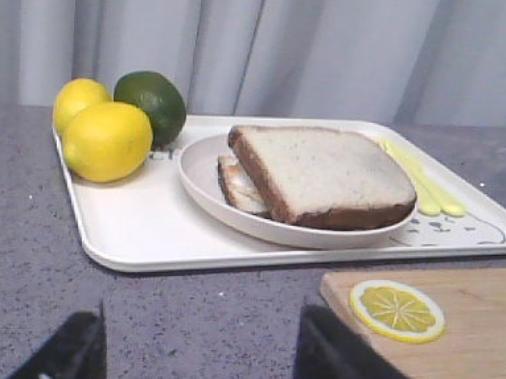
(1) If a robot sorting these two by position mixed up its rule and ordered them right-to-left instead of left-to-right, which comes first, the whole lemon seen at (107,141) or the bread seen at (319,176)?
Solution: the bread
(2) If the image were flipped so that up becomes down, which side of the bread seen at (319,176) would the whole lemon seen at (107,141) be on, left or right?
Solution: left
